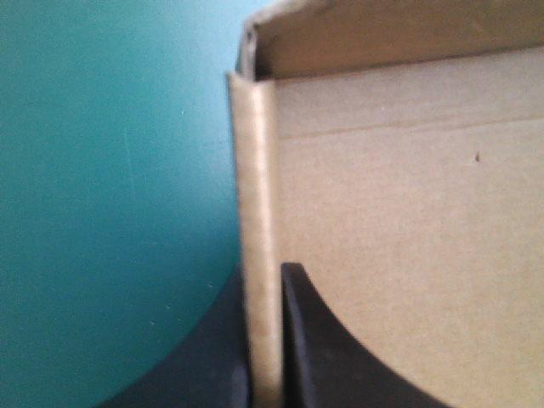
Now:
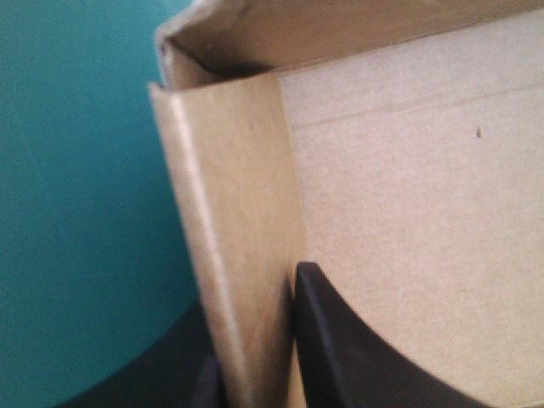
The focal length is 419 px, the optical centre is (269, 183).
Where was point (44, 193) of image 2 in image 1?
[132, 186]
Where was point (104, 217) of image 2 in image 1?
[166, 205]
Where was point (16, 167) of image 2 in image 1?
[119, 169]
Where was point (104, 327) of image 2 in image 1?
[148, 283]
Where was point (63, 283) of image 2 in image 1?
[128, 248]
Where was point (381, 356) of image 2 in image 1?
on the gripper
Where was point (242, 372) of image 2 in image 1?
moved
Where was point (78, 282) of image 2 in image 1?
[139, 248]
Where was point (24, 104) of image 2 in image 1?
[134, 133]
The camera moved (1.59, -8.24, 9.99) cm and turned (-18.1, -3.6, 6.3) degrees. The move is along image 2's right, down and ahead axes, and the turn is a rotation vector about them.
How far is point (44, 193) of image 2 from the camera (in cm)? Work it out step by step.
In image 1: (132, 186)
Lens distortion: small
Without the rotation = (132, 186) rotated by (18.1, 3.6, -6.3) degrees = (149, 65)
Shift in y = 65 - 193 = -128 px
Pixels from centre = 65 - 183 = -118 px
Depth = (focal length * move down - pixels from centre * move ahead) / shift = (419 * (-8.24) - (-118) * 9.99) / (-128) = (-3452.56 - (-1178.82)) / (-128) = -2273.74 / (-128) = 17.8 cm
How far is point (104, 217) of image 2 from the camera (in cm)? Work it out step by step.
In image 1: (166, 205)
Lens distortion: small
Without the rotation = (166, 205) rotated by (18.1, 3.6, -6.3) degrees = (187, 81)
Shift in y = 81 - 217 = -136 px
Pixels from centre = 81 - 183 = -102 px
Depth = (focal length * move down - pixels from centre * move ahead) / shift = (419 * (-8.24) - (-102) * 9.99) / (-136) = (-3452.56 - (-1018.98)) / (-136) = -2433.58 / (-136) = 17.9 cm
